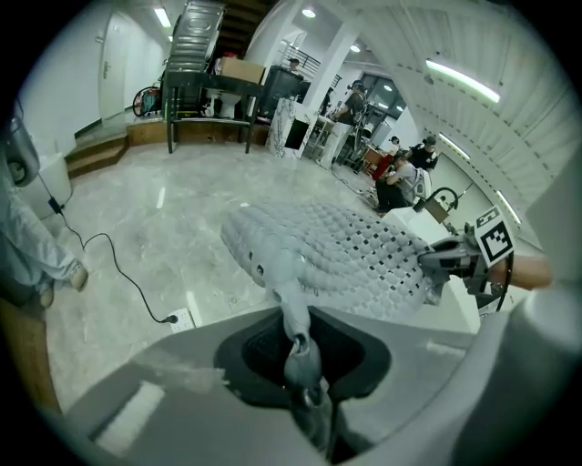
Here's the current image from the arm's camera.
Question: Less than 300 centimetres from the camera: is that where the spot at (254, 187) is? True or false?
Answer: true

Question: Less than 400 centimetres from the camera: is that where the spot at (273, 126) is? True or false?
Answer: true

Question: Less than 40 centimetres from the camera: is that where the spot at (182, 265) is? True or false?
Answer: false

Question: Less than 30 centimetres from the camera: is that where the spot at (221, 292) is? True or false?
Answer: false

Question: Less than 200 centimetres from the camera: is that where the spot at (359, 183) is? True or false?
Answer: false

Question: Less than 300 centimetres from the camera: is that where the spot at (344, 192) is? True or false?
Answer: true

